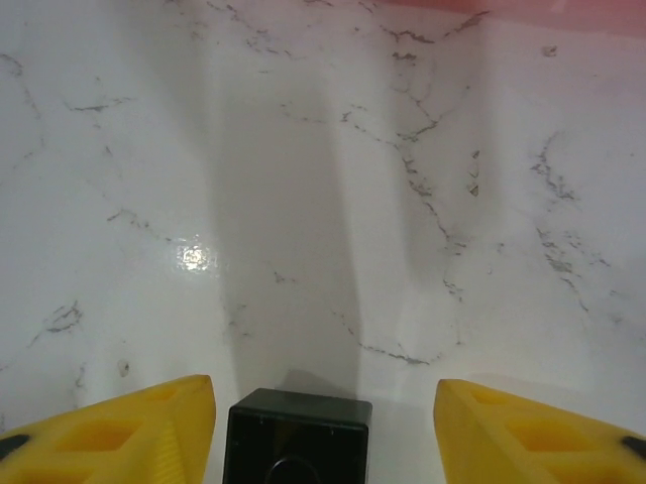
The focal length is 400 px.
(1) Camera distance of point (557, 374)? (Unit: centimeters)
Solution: About 10 cm.
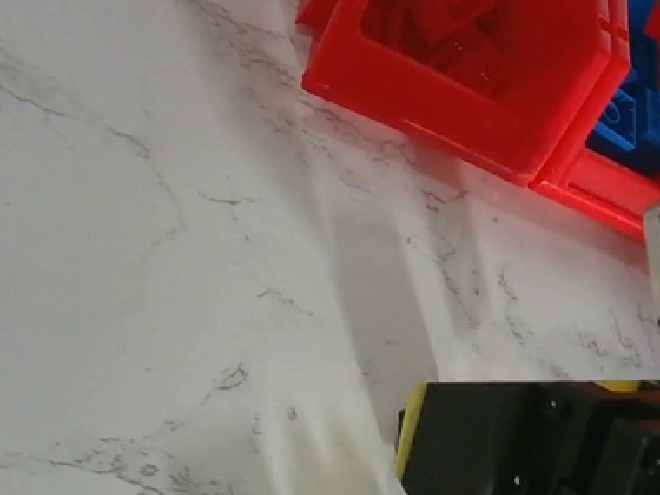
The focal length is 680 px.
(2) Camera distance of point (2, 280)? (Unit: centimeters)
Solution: About 22 cm.
